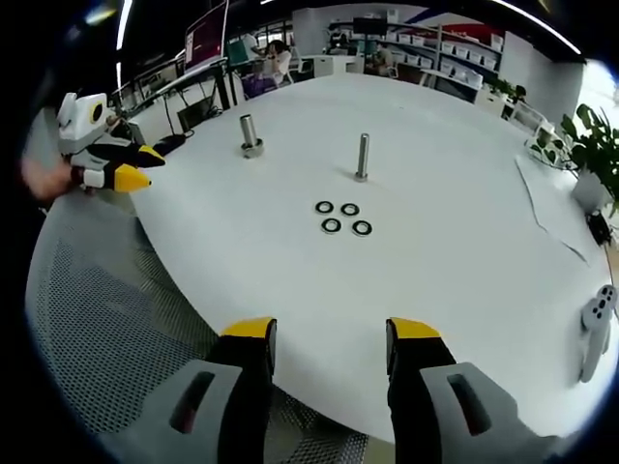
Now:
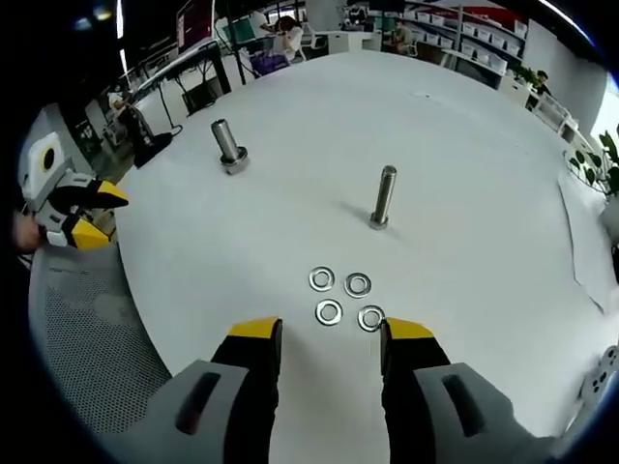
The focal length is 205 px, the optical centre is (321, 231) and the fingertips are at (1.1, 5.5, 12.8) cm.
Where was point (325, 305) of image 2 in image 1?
[327, 222]
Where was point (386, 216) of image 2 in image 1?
[366, 172]
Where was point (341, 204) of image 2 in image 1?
[335, 169]
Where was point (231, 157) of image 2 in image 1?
[251, 143]
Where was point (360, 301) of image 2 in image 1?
[352, 218]
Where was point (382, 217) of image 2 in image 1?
[363, 172]
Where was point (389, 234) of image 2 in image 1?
[370, 184]
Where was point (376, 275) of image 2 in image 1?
[363, 204]
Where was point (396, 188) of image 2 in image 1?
[371, 150]
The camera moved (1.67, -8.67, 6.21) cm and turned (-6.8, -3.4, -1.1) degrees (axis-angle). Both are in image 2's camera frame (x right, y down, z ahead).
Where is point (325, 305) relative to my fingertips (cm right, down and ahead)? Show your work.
Match in image 1: (327, 222)
Lens distortion: small
Corrected for the turn = (327, 222) rotated by (6.8, 3.4, 1.1) degrees = (340, 198)
Shift in y = 198 - 305 = -107 px
Pixels from centre = 198 - 231 = -33 px
Depth = (focal length · move down - pixels from centre · move ahead) / shift = (205 · (-8.67) - (-33) · 6.21) / (-107) = (-1777.35 - (-204.93)) / (-107) = -1572.42 / (-107) = 14.7 cm
Right of the camera ≈ 0.3 cm
Down from the camera ≈ 5.7 cm
Offset = (right, down, depth) - fingertips = (0.3, 5.7, 14.7) - (1.1, 5.5, 12.8) = (-0.8, 0.2, 1.9) cm
Would closing now pinch that exact spot? no
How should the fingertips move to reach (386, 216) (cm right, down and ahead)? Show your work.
Match in image 1: (366, 172)
Lens distortion: small
Corrected for the turn = (366, 172) rotated by (6.8, 3.4, 1.1) degrees = (383, 144)
Shift in y = 144 - 216 = -72 px
Pixels from centre = 144 - 231 = -87 px
Depth = (focal length · move down - pixels from centre · move ahead) / shift = (205 · (-8.67) - (-87) · 6.21) / (-72) = (-1777.35 - (-540.27)) / (-72) = -1237.08 / (-72) = 17.2 cm
Right of the camera ≈ 5.7 cm
Down from the camera ≈ -1.3 cm
Offset = (right, down, depth) - fingertips = (5.7, -1.3, 17.2) - (1.1, 5.5, 12.8) = (4.6, -6.8, 4.4) cm
Would closing now pinch that exact spot? no
